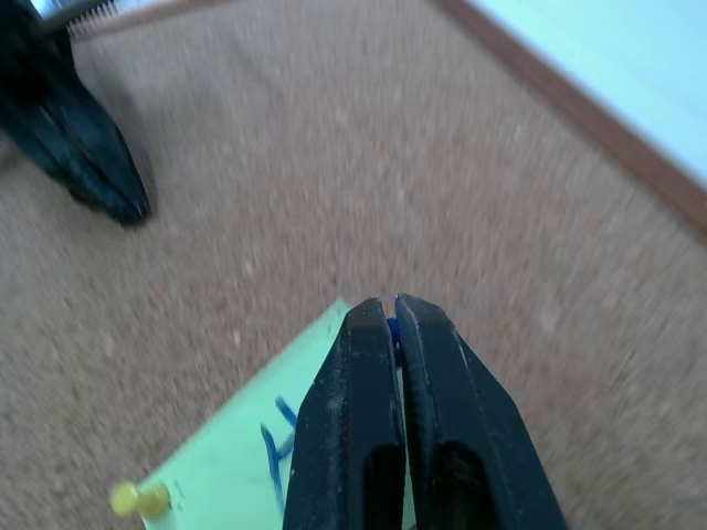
Between the spot at pixel 411,224 and the spot at pixel 649,368, the one that lies farther from the camera is the spot at pixel 411,224.
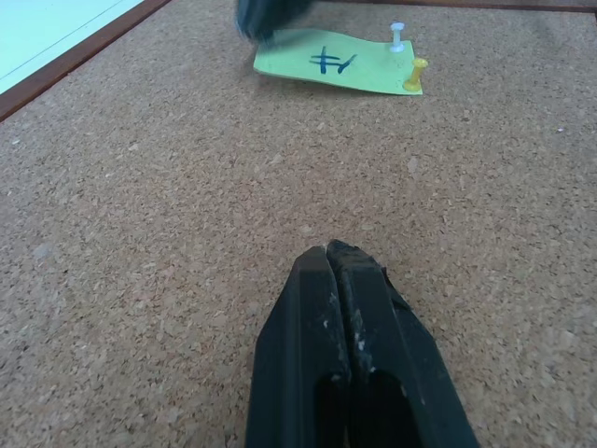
Between the spot at pixel 168,308 and the spot at pixel 308,82, the one that lies farther from the camera is the spot at pixel 308,82.
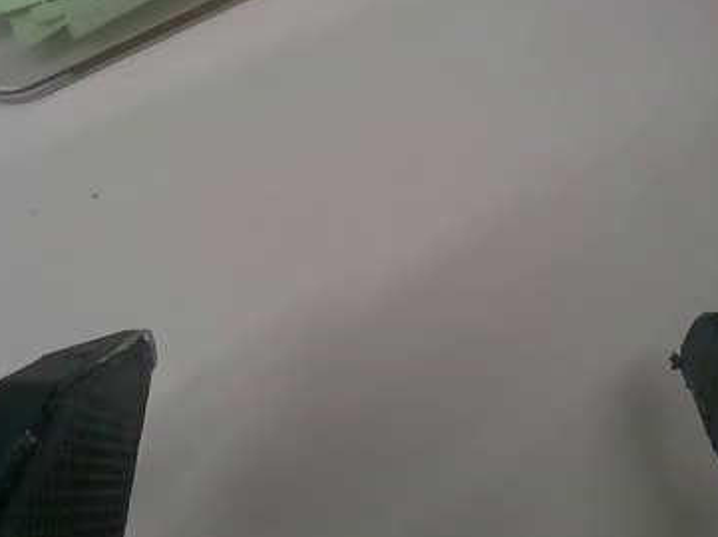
Between the spot at pixel 364,313 and the spot at pixel 154,46, the one that lies farther from the camera is the spot at pixel 154,46.
